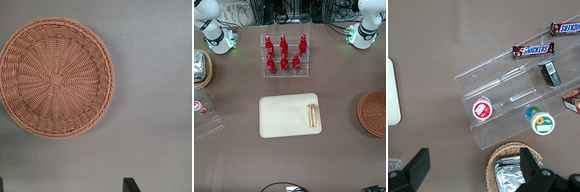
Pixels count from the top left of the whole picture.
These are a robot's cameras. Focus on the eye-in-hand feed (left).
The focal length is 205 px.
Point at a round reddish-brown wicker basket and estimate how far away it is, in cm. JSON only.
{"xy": [56, 77], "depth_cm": 53.1}
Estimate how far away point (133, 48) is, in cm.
51.9
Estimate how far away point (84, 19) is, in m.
0.507
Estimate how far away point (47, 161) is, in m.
0.614
